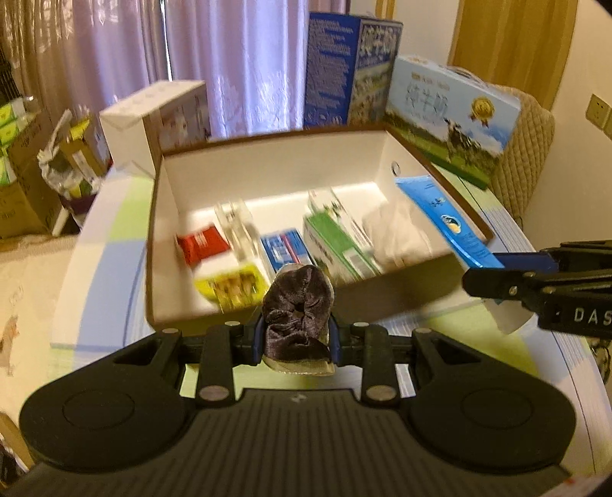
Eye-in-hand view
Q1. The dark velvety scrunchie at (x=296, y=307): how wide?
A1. 32 mm

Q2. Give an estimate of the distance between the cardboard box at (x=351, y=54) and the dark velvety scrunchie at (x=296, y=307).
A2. 408 mm

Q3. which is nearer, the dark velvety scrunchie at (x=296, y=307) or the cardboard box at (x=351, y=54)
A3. the dark velvety scrunchie

